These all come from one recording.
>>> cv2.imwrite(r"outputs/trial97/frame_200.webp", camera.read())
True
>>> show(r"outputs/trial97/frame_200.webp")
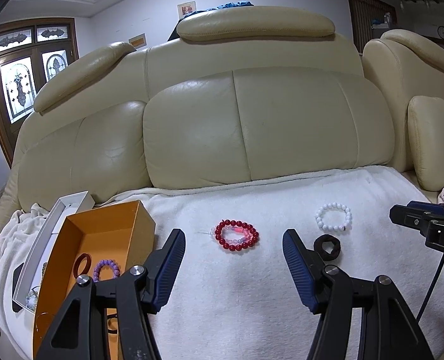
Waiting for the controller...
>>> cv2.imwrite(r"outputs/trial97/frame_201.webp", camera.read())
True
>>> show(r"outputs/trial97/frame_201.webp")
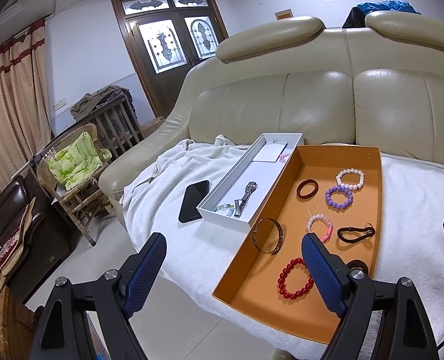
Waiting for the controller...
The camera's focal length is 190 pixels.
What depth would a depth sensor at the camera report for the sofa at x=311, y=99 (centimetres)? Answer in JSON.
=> {"value_cm": 51.9}
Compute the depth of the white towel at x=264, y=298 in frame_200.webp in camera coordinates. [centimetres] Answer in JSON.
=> {"value_cm": 19.6}
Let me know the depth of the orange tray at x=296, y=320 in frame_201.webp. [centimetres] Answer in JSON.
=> {"value_cm": 20.2}
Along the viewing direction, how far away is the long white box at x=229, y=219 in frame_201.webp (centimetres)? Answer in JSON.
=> {"value_cm": 36.0}
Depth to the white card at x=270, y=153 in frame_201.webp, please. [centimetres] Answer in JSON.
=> {"value_cm": 54.7}
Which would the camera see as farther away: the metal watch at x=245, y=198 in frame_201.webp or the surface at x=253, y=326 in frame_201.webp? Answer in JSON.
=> {"value": "metal watch at x=245, y=198 in frame_201.webp"}
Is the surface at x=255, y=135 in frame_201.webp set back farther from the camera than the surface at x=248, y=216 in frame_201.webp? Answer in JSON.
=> {"value": true}
